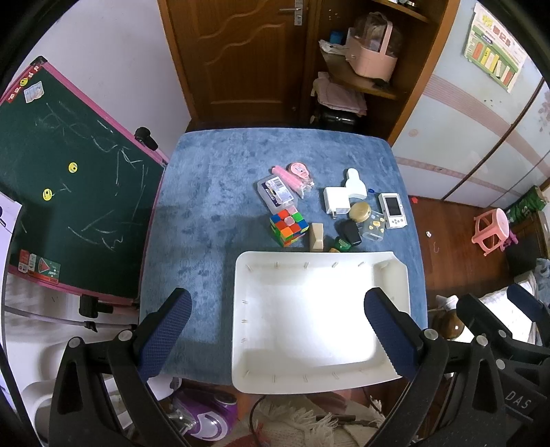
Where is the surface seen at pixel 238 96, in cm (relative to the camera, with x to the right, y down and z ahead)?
(-26.2, -94.7, 126.8)

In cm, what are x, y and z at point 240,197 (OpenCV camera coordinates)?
(-8.1, -7.6, 47.9)

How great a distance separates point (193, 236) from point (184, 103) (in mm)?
1321

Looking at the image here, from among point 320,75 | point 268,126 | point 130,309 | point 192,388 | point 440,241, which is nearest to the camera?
point 130,309

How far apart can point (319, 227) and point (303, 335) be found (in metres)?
0.215

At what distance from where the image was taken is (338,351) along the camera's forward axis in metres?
0.355

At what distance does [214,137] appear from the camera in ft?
1.816

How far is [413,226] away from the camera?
455 millimetres

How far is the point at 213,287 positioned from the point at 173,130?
124.6 centimetres

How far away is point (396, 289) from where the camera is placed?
35.6cm

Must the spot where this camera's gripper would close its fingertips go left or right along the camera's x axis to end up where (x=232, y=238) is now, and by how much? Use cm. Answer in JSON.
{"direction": "left", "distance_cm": 9.1}

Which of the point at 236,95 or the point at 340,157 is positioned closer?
the point at 340,157

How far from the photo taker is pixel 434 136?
0.740m

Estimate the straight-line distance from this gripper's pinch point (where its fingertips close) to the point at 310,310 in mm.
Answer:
292

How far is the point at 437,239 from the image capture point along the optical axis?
3.752ft

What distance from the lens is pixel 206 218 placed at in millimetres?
458

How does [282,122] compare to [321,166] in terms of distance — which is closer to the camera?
[321,166]

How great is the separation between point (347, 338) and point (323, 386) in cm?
11.6

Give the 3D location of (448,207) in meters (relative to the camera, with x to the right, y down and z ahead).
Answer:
(1.367, -0.181, 1.244)

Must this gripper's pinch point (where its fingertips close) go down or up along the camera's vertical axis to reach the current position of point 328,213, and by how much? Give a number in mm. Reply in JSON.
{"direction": "up", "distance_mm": 73}

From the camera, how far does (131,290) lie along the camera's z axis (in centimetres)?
50.5

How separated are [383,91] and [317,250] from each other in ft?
2.460

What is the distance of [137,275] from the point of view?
1.758 feet

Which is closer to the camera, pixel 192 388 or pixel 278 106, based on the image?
pixel 192 388

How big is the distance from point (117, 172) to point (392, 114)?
1.063m

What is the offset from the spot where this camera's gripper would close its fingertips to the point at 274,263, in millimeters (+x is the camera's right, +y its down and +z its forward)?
(-1, 29, 268)

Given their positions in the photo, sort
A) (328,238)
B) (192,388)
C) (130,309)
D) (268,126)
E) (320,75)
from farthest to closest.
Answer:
(268,126) → (320,75) → (192,388) → (130,309) → (328,238)
